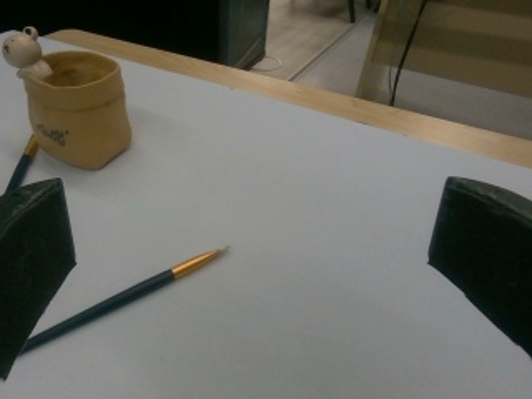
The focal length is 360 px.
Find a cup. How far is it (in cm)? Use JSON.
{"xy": [77, 113], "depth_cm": 27.6}
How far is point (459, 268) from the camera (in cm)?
8.1
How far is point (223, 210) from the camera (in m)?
0.281
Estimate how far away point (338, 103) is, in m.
0.459
